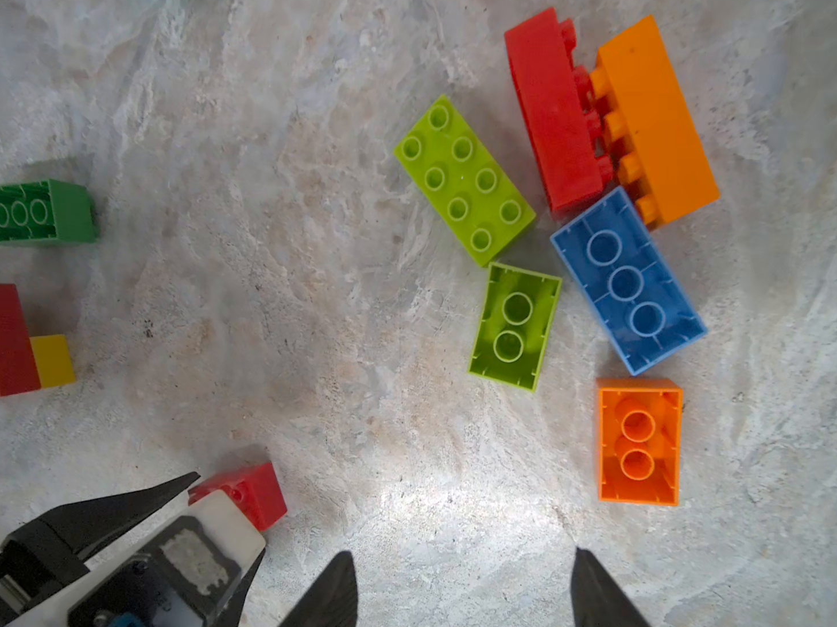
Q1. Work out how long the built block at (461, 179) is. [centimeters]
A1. The maximum extent of the built block at (461, 179) is roughly 6.5 centimeters.

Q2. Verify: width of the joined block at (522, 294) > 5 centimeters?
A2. no

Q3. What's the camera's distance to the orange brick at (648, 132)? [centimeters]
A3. Relative to the camera, the orange brick at (648, 132) sits at a depth of 13.8 centimeters.

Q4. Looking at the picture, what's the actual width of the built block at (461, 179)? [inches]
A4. The built block at (461, 179) is roughly 1.2 inches across.

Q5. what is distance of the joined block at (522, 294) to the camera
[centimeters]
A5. Along the camera's viewing axis, the joined block at (522, 294) is 16.6 centimeters out.

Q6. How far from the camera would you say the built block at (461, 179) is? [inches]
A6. The distance between the lens and the built block at (461, 179) is 6.6 inches.

